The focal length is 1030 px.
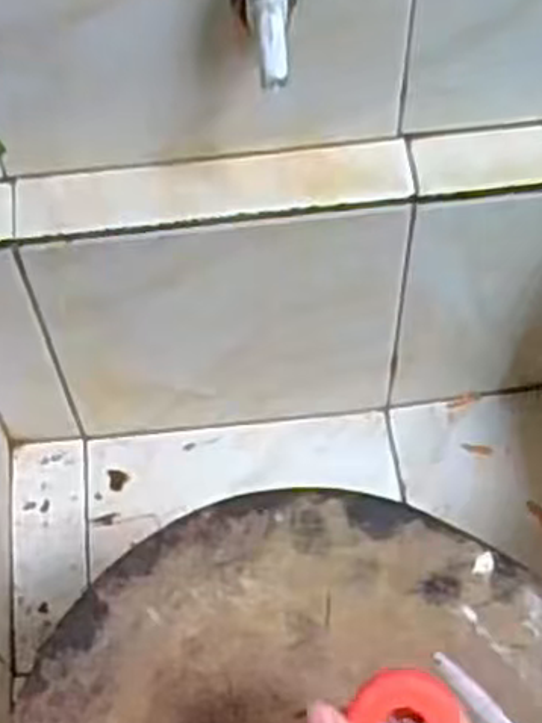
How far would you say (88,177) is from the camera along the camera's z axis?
0.822m

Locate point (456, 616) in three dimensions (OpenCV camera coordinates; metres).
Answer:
(0.101, 0.138, 0.549)

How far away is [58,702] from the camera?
523mm

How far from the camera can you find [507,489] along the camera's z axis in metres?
0.965

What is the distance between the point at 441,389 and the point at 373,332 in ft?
0.381

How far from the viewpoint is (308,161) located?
2.681 feet

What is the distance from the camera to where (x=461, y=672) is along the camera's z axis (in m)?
0.530

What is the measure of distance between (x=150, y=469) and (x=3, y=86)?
1.258 feet

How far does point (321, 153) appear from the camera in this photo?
824 mm

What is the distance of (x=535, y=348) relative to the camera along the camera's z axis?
0.947m

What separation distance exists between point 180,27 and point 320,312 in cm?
24.4

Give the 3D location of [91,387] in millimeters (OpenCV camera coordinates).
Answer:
(-161, 25, 924)

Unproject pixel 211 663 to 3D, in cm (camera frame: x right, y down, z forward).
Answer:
(-3.2, 16.2, 53.7)

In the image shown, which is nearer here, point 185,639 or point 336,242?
point 185,639

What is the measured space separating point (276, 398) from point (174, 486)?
0.133 meters

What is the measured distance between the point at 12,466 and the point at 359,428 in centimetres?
33.5

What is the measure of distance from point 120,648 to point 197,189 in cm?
38.1

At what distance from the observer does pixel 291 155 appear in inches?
32.27

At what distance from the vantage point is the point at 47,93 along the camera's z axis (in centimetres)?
76.2
